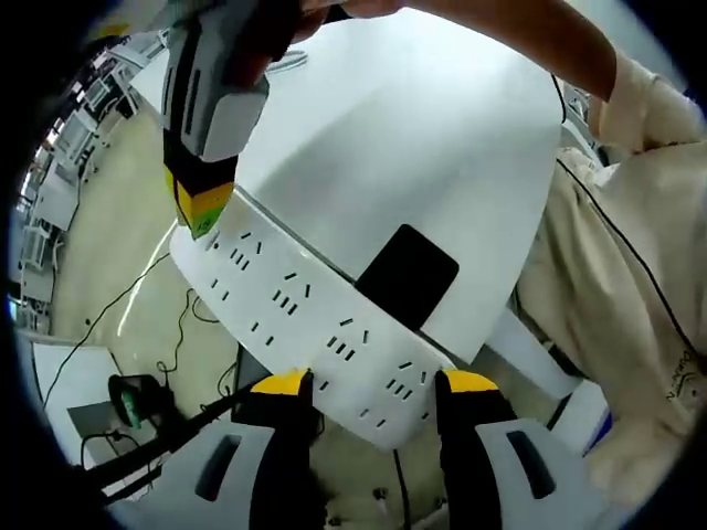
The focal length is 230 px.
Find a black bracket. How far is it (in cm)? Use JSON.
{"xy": [405, 276], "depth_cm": 14.7}
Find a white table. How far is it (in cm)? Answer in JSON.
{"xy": [431, 134], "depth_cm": 17.7}
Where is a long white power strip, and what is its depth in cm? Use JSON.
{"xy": [298, 304], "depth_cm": 12.8}
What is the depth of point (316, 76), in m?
0.19
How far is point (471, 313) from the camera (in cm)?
14.6
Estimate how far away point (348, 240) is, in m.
0.15
